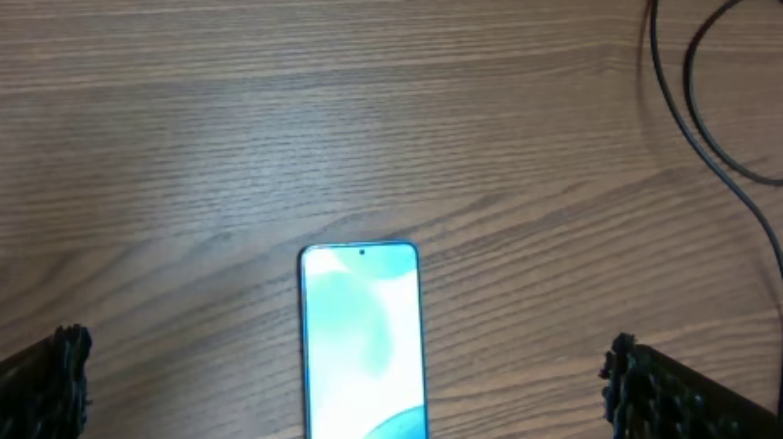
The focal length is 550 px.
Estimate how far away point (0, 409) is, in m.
0.076
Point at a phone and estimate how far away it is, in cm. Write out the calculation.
Location: (368, 424)
Opposite edges: (303, 362), (422, 357)
Size in pixels = √((422 − 303)² + (362 − 357)²) = 119 px
True size ≈ 7.4 cm
Distance = focal length × true size ÷ size in pixels = 550 × 7.4 ÷ 119 = 34.2 cm
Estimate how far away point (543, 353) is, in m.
0.376
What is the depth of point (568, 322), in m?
0.385
